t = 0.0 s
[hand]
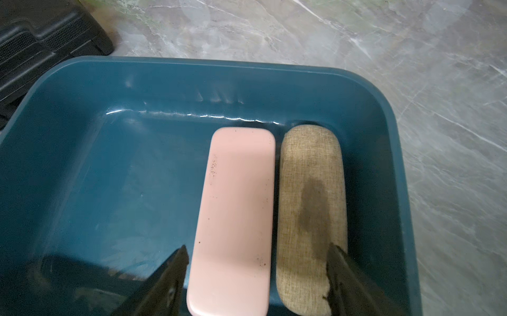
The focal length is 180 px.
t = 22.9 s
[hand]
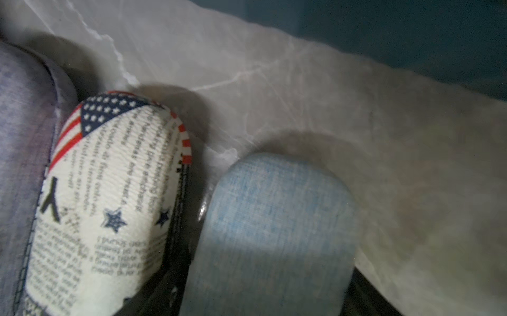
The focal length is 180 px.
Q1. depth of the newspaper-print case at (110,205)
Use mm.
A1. 67 millimeters

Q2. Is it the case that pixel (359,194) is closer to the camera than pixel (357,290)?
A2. no

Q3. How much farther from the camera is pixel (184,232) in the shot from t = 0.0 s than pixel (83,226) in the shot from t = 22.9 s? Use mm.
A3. 124 millimeters

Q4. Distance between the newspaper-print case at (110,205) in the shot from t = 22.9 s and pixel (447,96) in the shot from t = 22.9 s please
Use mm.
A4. 161 millimeters

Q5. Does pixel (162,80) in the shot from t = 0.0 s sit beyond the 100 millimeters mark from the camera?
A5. yes

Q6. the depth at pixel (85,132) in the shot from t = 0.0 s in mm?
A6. 227 millimeters

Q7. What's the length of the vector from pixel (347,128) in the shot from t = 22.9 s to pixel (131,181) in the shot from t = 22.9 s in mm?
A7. 102 millimeters

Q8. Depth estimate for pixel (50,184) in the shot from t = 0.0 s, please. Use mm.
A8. 199 millimeters

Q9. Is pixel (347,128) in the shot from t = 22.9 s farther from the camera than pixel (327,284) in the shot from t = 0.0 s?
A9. no

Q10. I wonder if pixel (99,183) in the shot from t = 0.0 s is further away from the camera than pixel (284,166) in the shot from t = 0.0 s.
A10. yes

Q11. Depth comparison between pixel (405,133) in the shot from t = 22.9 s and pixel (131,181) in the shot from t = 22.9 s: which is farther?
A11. pixel (405,133) in the shot from t = 22.9 s

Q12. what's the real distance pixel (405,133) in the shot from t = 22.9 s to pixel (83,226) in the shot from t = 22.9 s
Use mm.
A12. 152 millimeters

